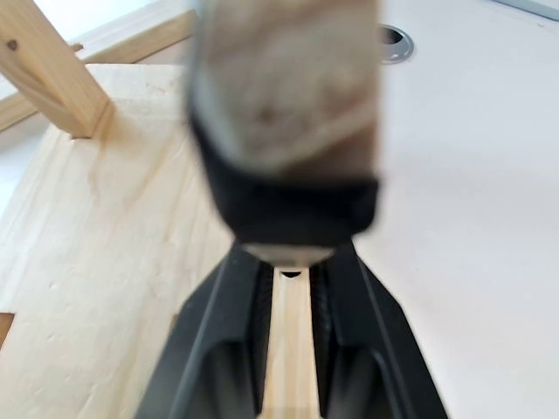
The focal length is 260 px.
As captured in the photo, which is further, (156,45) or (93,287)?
(156,45)

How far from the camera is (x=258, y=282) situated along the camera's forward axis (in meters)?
0.064

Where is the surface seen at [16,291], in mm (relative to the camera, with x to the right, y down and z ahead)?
(-129, 34, 126)

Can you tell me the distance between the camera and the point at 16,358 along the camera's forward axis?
0.113 meters

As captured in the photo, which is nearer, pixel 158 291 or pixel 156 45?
pixel 158 291

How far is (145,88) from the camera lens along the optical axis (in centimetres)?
19.2

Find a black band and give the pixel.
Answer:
(293, 209)

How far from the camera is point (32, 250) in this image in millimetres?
136

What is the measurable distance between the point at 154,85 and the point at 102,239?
122mm

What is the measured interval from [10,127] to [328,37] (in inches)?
10.53

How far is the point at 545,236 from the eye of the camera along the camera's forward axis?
0.529ft

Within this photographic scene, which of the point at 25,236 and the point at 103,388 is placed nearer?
the point at 103,388

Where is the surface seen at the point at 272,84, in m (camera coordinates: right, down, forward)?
(-0.003, -0.028, 0.054)

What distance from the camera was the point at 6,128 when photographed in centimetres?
19.9

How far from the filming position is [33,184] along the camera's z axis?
15.5 cm

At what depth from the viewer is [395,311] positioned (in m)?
0.063

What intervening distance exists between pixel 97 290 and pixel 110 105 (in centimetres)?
12.9
